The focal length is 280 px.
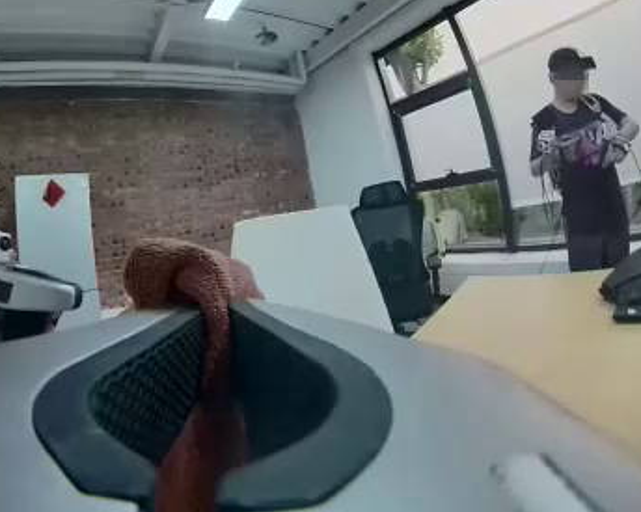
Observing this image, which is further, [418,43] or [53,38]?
[418,43]

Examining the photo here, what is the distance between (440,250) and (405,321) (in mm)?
1296

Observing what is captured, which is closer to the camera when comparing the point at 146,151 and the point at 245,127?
the point at 146,151

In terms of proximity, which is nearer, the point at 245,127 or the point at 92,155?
the point at 92,155

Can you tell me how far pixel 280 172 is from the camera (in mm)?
3230

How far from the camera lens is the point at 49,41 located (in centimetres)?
117.2

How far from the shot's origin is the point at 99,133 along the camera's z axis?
1834mm

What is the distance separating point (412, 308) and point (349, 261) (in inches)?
59.80

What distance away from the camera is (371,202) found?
2.12 m

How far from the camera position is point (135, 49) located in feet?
5.85

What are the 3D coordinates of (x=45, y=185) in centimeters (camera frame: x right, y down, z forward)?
(-175.7, -33.9, 122.7)

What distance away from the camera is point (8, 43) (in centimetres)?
92.4

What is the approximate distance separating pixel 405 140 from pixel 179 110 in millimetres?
2383

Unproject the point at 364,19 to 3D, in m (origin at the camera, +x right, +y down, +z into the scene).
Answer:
(0.609, -2.202, 2.217)

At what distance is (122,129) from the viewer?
1.97 metres

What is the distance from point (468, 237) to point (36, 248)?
355.4 cm

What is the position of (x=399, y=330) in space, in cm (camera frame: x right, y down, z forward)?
(51.6, 48.7, 198.4)

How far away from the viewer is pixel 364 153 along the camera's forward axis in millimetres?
2949

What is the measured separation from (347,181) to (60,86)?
3.20 metres

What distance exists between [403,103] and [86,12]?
311.9 cm

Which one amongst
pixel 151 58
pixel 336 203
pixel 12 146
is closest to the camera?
pixel 12 146

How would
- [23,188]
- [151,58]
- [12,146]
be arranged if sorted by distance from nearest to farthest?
[23,188] < [12,146] < [151,58]

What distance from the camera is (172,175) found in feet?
7.80
